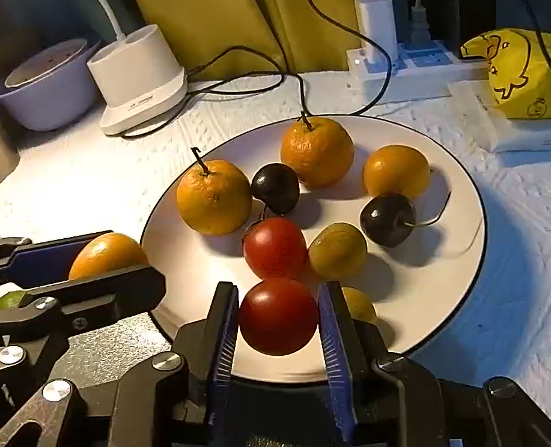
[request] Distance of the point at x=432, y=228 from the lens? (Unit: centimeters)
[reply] 18.3 centimeters
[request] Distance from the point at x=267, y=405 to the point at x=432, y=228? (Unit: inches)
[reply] 4.7 inches
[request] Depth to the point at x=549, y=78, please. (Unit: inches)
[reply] 6.8 inches
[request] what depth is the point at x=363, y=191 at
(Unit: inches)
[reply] 8.5 inches
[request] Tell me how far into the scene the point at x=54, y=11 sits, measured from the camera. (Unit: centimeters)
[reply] 39.3 centimeters
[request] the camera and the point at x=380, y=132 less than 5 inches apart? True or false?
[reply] false
